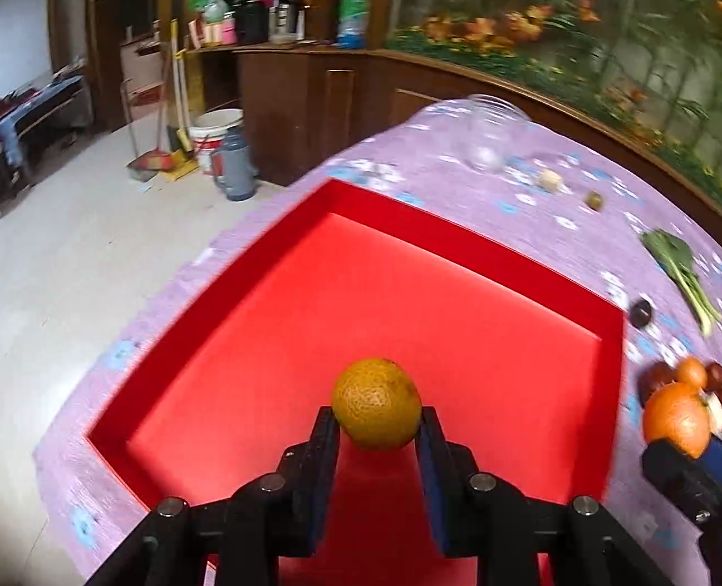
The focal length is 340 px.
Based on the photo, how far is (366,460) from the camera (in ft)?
0.499

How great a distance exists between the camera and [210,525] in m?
0.063

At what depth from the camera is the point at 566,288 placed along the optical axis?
19.9cm

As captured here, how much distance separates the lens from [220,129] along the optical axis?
1472 mm

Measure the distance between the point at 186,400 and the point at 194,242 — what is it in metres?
1.424

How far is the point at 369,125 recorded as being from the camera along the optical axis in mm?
1419

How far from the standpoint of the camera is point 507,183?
1.229 ft

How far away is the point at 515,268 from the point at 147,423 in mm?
248

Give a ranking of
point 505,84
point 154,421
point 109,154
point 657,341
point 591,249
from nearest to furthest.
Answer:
point 154,421
point 657,341
point 591,249
point 505,84
point 109,154

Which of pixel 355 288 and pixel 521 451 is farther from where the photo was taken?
pixel 355 288

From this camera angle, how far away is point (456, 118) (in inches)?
19.83

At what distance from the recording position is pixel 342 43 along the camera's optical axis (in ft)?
3.769

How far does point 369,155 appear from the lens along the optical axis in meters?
0.368

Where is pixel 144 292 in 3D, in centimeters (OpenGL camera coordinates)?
(-88.2, 2.5, -119.4)

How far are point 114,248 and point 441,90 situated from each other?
162.6 cm

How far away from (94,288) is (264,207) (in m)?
1.429

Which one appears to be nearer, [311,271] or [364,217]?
[311,271]

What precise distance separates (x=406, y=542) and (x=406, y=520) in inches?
0.46

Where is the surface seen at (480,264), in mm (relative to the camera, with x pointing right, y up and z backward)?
(83, 21, -229)

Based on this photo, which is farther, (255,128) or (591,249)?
(255,128)

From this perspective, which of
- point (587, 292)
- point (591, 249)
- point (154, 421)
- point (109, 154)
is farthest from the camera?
point (109, 154)

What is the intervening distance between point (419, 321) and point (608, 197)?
0.443m

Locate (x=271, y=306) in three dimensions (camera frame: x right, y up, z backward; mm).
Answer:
(-56, -8, -209)
